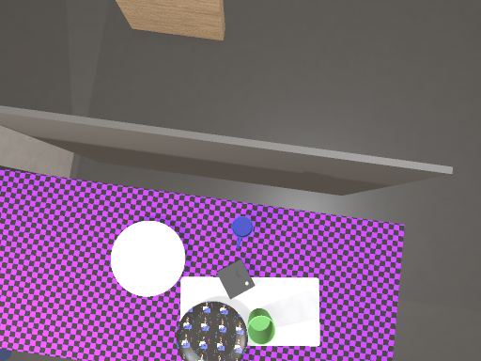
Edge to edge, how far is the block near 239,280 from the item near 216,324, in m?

0.017

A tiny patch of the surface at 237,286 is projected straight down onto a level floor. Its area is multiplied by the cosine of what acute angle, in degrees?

0

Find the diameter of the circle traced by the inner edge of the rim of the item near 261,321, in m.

0.078

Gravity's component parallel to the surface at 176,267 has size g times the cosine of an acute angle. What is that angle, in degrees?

70

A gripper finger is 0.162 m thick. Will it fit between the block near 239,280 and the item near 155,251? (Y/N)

N

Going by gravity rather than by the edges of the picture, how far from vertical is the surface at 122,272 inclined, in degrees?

70

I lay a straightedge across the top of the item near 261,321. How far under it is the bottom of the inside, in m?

0.100

